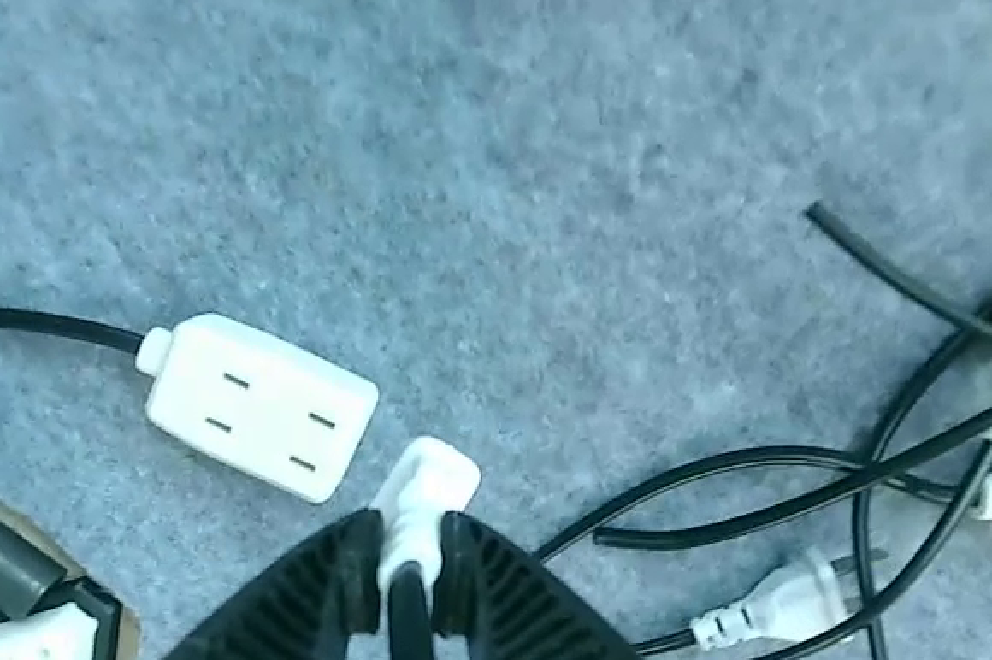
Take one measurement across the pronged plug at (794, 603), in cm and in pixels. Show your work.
Real span ≈ 4.0 cm
Edge pixels: (722, 647), (854, 568)
Apparent span = √((854 - 722)² + (647 - 568)²) = 154 px
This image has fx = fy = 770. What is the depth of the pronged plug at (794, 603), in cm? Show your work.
Distance from the camera = focal length × real span / apparent span = 770 × 4.0 / 154 = 20.0 cm
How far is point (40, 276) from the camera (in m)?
0.193
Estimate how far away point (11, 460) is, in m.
0.205
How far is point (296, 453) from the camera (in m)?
0.182
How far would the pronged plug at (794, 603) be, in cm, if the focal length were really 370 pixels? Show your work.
Distance from the camera = focal length × real span / apparent span = 370 × 4.0 / 154 = 9.6 cm
